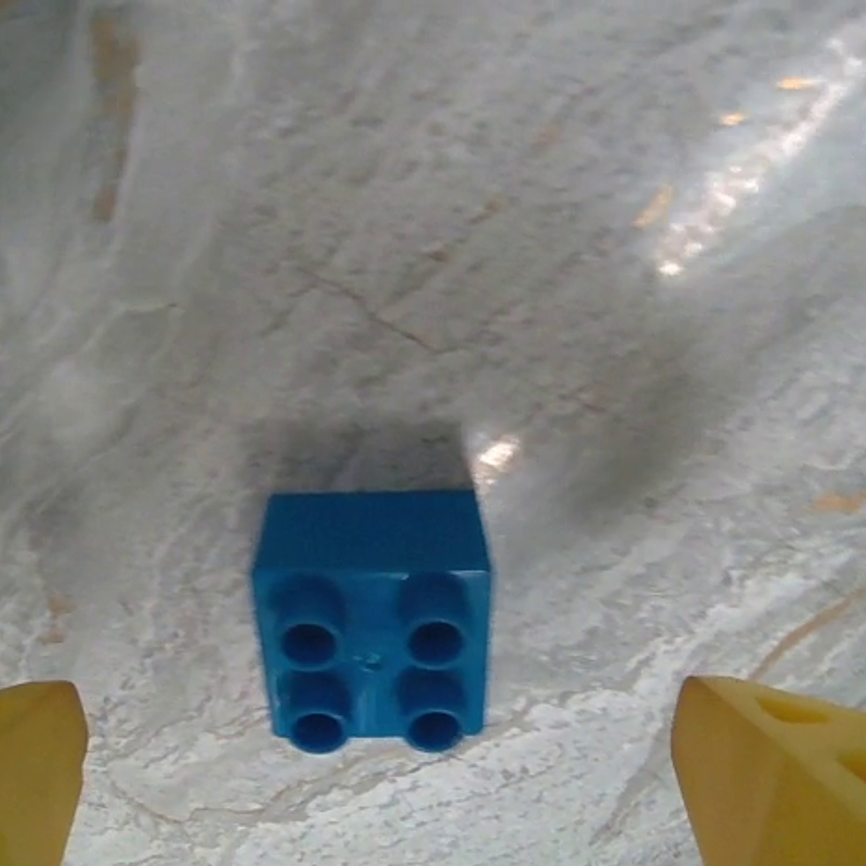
The separation between the fingertips and the blue brick measures 13mm.
